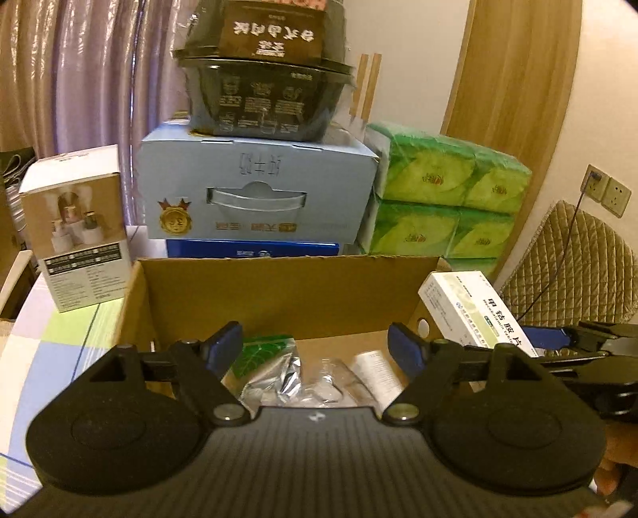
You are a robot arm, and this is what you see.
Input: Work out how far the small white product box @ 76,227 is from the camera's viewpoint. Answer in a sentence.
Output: The depth of the small white product box @ 76,227 is 258 mm.
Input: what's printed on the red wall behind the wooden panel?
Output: The wall there isn't red, it's a plain off-white.
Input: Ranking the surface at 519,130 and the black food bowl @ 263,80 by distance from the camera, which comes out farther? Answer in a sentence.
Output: Out of the surface at 519,130 and the black food bowl @ 263,80, the one further from the camera is the surface at 519,130.
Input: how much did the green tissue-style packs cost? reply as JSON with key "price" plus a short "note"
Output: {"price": null, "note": "can't tell the price from the photo"}
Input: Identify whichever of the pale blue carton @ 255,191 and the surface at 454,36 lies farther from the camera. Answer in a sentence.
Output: Between the surface at 454,36 and the pale blue carton @ 255,191, the one that lies farther from the camera is the surface at 454,36.
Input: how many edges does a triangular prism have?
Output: A triangular prism has 9 edges.
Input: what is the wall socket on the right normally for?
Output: plugging in electrical devices
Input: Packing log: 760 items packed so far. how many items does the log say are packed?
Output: The log says 760 items are packed so far.
